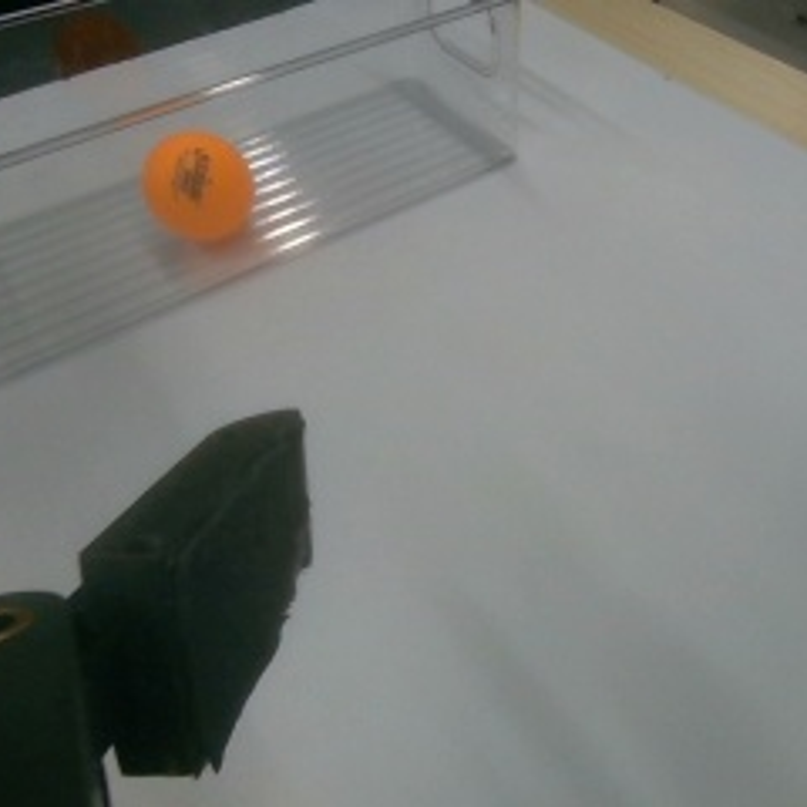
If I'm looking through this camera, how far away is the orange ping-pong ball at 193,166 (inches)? Close to 10.5 inches.
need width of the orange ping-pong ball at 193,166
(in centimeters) About 4.0 centimeters.
